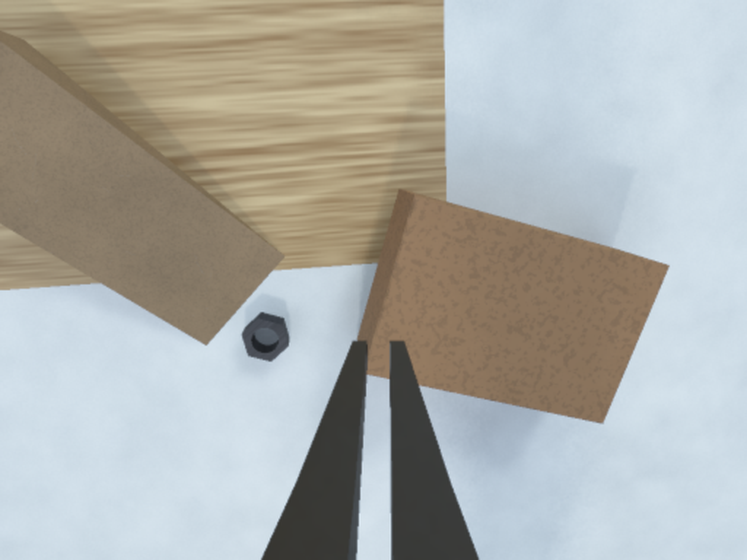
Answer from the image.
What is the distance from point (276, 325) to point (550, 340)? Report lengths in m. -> 0.121
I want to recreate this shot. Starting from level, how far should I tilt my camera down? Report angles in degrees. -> 75
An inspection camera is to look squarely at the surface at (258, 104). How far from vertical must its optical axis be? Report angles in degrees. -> 0
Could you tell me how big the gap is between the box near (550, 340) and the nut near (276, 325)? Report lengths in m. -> 0.033
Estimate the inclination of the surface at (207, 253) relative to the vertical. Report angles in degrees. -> 78
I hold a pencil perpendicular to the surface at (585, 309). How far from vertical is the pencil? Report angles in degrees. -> 0
